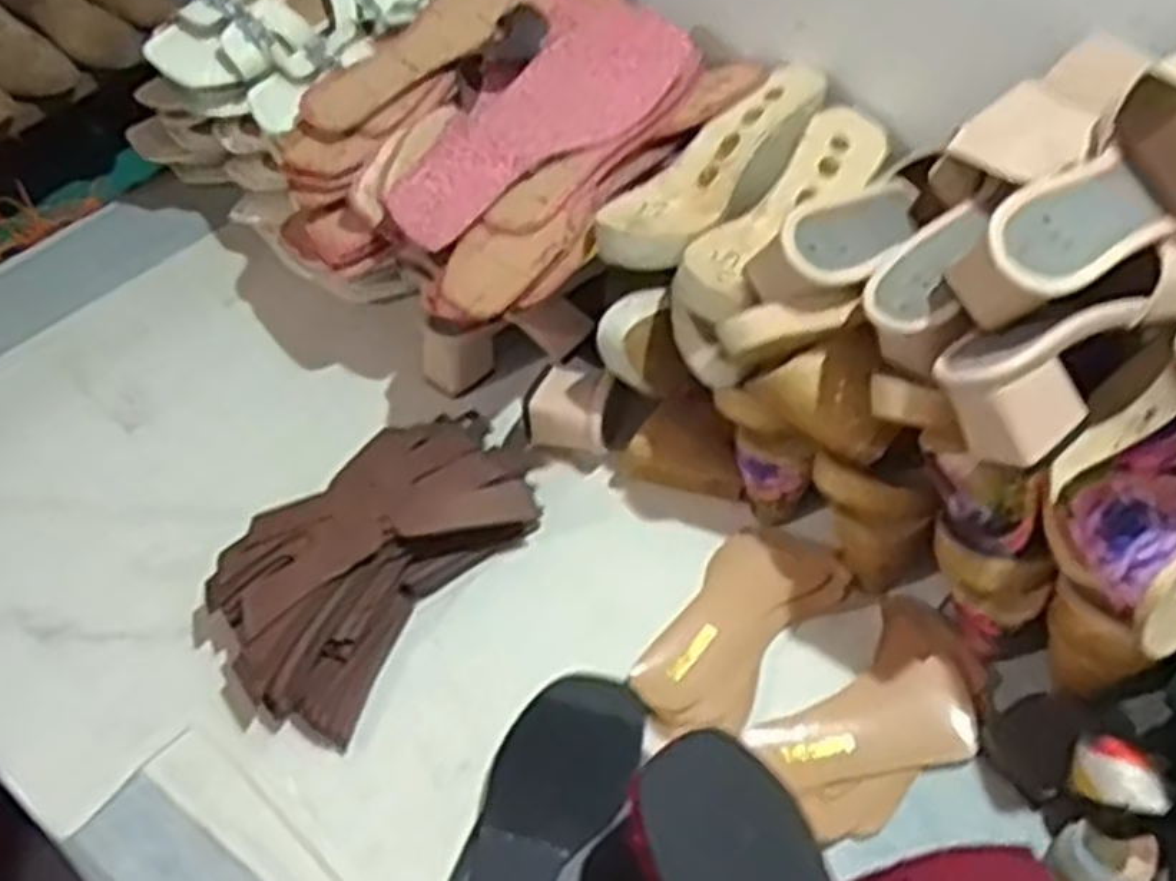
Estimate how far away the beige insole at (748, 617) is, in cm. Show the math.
Opposite edges: (812, 541), (659, 735)
Physical size: about 16.8 cm
Size in pixels = sqrt((812 - 659)^2 + (735 - 541)^2) = 247 px
Focal length: about 1100 px
Distance = focal length * physical size / size in pixels = 1100 * 16.8 / 247 = 74.8 cm
